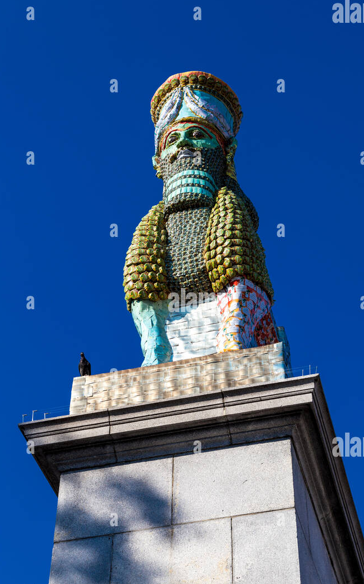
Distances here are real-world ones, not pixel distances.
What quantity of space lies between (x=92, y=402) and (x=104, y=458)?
98cm

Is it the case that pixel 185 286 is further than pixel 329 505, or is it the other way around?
pixel 185 286

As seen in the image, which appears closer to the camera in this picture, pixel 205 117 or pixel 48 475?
pixel 48 475

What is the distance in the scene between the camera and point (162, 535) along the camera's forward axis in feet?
32.8

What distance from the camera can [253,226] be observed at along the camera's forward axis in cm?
1809

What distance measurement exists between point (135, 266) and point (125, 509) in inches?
263

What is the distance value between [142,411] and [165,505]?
1.18 m

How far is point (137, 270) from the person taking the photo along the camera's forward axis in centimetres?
1628

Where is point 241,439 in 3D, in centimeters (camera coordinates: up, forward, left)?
(-170, 1052, -69)

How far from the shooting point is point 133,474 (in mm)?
10637

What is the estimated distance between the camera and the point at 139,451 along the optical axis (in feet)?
35.4

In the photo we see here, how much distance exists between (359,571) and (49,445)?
4710 millimetres

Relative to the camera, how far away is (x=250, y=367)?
11.5 meters

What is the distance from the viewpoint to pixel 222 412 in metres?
10.6

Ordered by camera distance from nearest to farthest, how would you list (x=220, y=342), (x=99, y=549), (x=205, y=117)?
(x=99, y=549) → (x=220, y=342) → (x=205, y=117)

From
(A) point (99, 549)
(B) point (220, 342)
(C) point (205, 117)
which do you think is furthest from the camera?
(C) point (205, 117)

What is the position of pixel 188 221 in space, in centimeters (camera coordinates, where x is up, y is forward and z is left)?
(135, 1759, -13)

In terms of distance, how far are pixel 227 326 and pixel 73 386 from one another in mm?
3953

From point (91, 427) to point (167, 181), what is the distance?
8.94 m

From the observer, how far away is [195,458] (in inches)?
415

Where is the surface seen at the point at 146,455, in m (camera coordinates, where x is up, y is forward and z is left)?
(-1.93, 10.74, 0.42)

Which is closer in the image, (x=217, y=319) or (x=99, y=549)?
(x=99, y=549)

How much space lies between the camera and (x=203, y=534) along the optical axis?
388 inches
